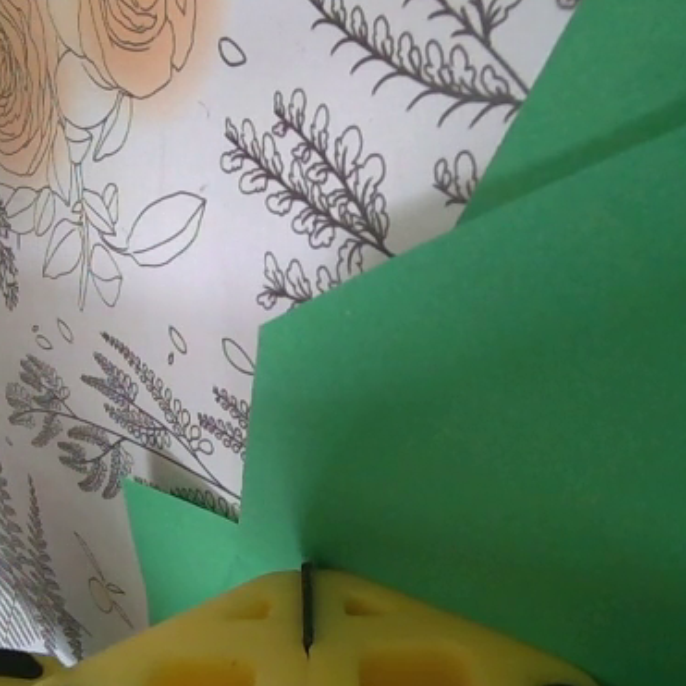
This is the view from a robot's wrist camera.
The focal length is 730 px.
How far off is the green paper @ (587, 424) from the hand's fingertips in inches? Close to 1.9 inches.
